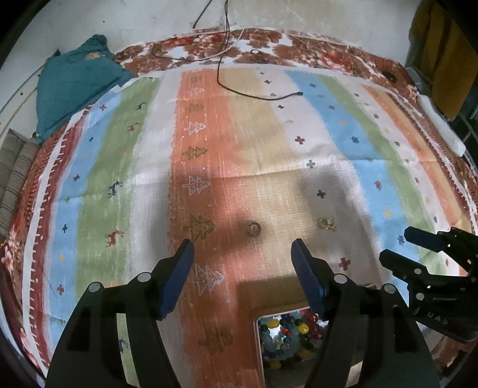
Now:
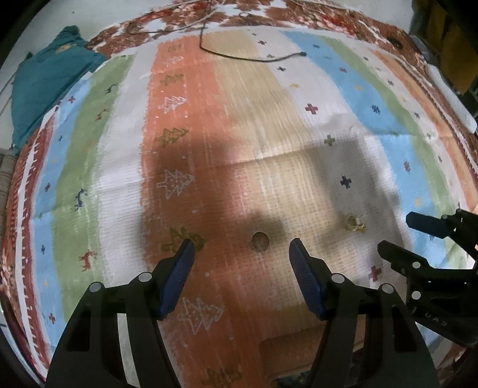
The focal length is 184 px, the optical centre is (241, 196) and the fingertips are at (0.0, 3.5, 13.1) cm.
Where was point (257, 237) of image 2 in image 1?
[252, 226]
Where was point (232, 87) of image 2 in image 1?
[241, 120]
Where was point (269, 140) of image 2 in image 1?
[265, 162]
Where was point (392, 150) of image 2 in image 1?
[364, 172]
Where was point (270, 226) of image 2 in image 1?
[261, 220]
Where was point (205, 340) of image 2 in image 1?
[207, 301]
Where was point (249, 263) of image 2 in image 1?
[245, 243]
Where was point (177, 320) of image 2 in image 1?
[187, 282]
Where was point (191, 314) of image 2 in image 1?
[199, 277]
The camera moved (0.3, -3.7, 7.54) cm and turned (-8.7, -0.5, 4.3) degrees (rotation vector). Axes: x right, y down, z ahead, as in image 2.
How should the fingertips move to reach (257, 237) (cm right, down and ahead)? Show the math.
Match in image 1: (252, 226)
Lens distortion: small
Without the rotation = (252, 226) rotated by (8.7, 0.5, -4.3) degrees = (255, 197)
Shift in y = 197 - 237 = -40 px
Pixels from centre = 197 - 196 = 1 px
Depth = (focal length × move down - pixels from centre × move ahead) / shift = (184 × (-3.7) - 1 × 7.54) / (-40) = (-680.8 - 7.54) / (-40) = -688.34 / (-40) = 17.2 cm
Right of the camera = (x - centre x) × depth / focal length = (257 - 241) × 17.2 / 184 = 1.5 cm
Down from the camera = (y - centre y) × depth / focal length = (237 - 196) × 17.2 / 184 = 3.8 cm
From the fingertips = (right, down, depth) - fingertips = (1.5, 3.8, 17.2) - (0.0, 3.5, 13.1) = (1.5, 0.3, 4.1) cm
Between the fingers? no
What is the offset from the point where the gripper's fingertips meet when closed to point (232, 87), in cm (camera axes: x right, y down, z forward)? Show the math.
Match in image 1: (241, 120)
Lens distortion: too large to triangulate
Depth by eye ≈ 23.8 cm
Right of the camera ≈ -1.4 cm
Down from the camera ≈ -16.2 cm
From the fingertips = (right, down, depth) - fingertips = (-1.4, -16.2, 23.8) - (0.0, 3.5, 13.1) = (-1.4, -19.7, 10.7) cm
Between the fingers? no
